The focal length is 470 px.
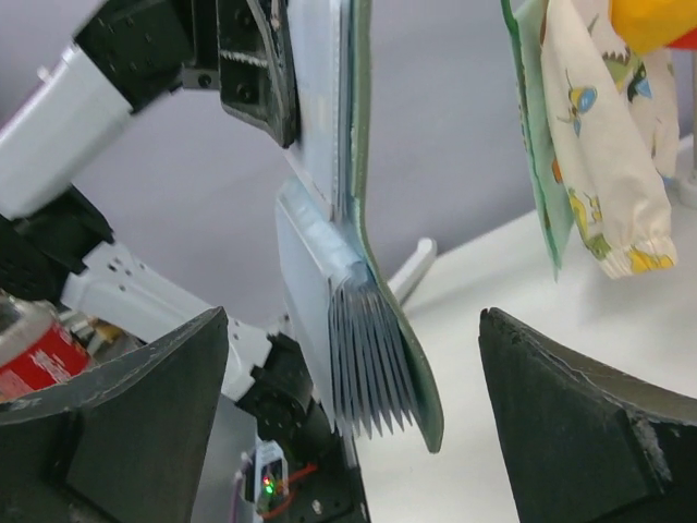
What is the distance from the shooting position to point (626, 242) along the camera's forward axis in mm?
390

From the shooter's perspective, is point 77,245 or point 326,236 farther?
point 77,245

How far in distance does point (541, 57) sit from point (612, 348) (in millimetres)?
308

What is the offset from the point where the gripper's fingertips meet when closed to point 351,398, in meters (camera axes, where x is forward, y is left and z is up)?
(0.002, 0.000, -0.027)

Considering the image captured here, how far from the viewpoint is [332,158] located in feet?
0.43

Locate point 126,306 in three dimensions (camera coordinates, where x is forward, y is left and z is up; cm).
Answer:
(43.5, 20.3, -4.2)

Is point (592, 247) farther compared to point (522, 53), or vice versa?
point (592, 247)

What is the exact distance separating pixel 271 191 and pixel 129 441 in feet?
2.23

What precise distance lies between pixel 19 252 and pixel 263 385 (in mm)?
240

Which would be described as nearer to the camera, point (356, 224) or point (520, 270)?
point (356, 224)

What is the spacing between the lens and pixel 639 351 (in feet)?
1.57

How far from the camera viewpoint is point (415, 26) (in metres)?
0.66

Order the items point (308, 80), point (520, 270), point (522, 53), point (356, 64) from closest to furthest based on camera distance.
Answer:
point (356, 64), point (308, 80), point (522, 53), point (520, 270)

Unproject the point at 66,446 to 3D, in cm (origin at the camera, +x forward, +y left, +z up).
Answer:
(6.7, 4.0, -2.6)

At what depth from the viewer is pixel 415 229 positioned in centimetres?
80.2

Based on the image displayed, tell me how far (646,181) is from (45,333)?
2.278ft

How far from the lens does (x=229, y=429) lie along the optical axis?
0.66 m

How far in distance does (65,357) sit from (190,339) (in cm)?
62.8

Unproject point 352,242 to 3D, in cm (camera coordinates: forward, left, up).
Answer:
(14.3, -0.1, 0.6)

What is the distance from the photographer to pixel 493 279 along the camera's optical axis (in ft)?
2.21

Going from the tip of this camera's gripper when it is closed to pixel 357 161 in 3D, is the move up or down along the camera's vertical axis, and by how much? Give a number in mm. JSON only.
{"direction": "up", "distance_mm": 44}

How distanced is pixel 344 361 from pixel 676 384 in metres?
0.43

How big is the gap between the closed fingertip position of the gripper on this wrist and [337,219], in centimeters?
3.1

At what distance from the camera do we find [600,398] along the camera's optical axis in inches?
3.03

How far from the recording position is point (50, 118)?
0.34 m

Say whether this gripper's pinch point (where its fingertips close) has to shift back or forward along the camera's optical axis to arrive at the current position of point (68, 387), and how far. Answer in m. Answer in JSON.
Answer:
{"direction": "back", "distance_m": 0.062}

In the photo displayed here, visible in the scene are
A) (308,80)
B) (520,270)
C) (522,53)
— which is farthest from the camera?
(520,270)
